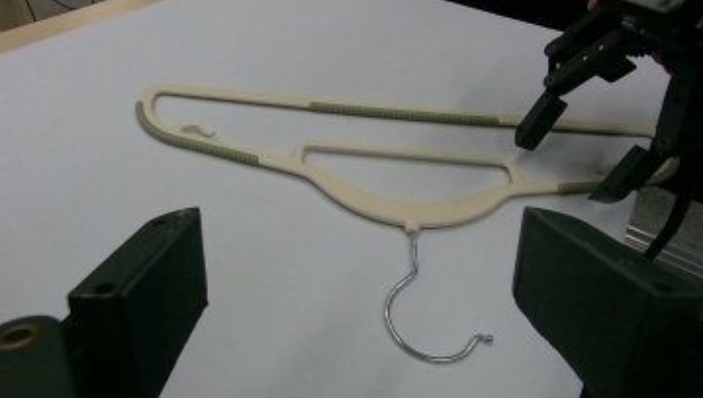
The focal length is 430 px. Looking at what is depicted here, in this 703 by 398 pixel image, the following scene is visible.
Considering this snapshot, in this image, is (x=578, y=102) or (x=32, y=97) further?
(x=578, y=102)

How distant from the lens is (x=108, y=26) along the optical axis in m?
0.417

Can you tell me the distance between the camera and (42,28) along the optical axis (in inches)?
17.52

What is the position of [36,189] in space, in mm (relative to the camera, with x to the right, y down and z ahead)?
(-198, -6, 254)

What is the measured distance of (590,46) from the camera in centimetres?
28.1

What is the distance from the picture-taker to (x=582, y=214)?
0.286 meters

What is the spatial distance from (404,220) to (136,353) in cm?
20.9

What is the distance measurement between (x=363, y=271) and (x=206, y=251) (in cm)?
8.9

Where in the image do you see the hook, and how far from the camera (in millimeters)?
[390,312], 221 millimeters

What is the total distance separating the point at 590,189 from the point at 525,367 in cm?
15.1

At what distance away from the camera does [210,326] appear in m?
0.204

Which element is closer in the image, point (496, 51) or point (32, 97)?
point (32, 97)

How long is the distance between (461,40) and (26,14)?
5.217 feet

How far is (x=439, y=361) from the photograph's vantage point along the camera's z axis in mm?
205

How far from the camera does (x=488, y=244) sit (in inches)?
10.29

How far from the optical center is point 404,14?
0.500 meters

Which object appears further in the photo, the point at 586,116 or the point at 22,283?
the point at 586,116

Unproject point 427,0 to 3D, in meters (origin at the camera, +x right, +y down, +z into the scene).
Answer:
(0.094, -0.246, 0.534)
